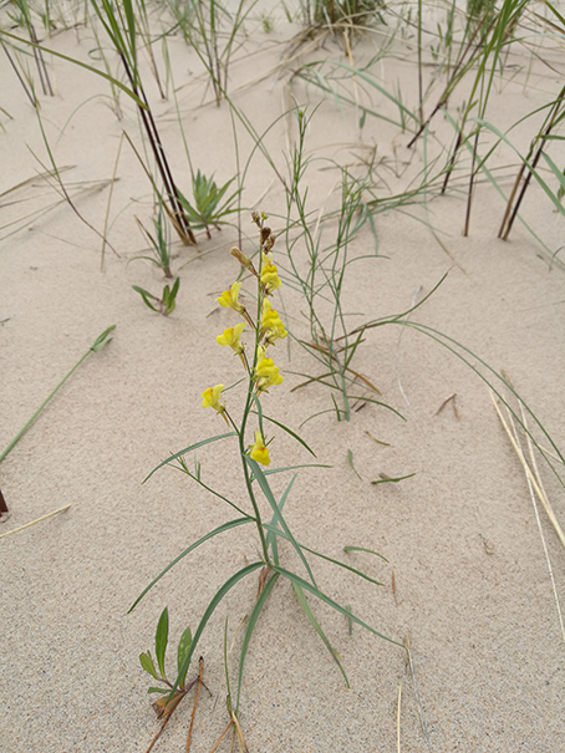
Looking through the camera, the linear leaf at x=210, y=611 is about 36cm away.
Looking through the camera, the green stem at x=247, y=416 is about 37cm away.
Looking through the camera, the small green seedling at x=159, y=670 is about 38cm away.
Looking through the camera, the curved grass blade at x=252, y=629 is about 38cm away.
Looking through the camera, the dry brown stick at x=417, y=693 is about 38cm away.
